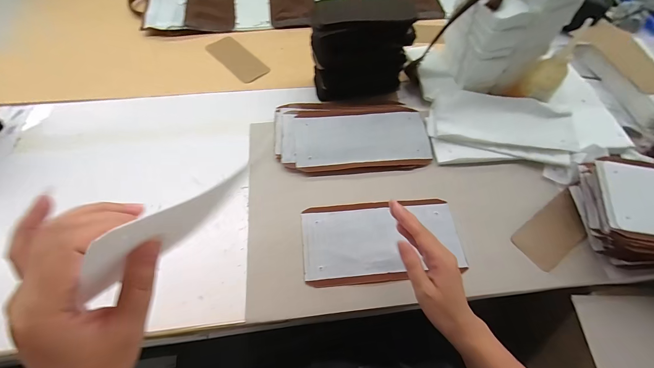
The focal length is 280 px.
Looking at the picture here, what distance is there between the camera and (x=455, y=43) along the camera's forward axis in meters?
0.580

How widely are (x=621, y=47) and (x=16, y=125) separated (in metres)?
1.323

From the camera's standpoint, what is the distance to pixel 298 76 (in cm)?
62.3

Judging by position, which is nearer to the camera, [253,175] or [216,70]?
[253,175]

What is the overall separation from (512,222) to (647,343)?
0.780 feet

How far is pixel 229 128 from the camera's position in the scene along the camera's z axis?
59.7 cm

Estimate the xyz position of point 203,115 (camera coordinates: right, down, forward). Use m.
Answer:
(-0.254, -0.141, 0.580)

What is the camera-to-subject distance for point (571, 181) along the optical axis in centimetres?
48.9

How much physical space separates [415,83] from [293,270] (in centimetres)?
46.9

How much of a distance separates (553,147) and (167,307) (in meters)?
0.684

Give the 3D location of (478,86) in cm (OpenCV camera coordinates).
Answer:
(31.7, -20.4, 59.1)

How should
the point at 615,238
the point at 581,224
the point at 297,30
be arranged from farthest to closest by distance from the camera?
the point at 297,30 > the point at 581,224 > the point at 615,238

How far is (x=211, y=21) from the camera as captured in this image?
0.698 meters

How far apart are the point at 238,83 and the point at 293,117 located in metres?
0.169

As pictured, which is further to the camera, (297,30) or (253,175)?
(297,30)

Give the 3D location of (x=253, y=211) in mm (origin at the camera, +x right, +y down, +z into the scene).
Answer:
(-123, 46, 471)

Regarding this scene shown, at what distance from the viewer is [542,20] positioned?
465 millimetres

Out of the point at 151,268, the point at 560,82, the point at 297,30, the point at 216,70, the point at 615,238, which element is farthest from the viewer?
the point at 297,30

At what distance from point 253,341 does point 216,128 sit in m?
0.439

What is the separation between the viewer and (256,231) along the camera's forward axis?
17.92 inches

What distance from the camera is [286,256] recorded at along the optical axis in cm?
43.6

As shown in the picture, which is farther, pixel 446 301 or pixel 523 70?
pixel 523 70

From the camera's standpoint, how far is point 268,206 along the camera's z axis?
473 millimetres
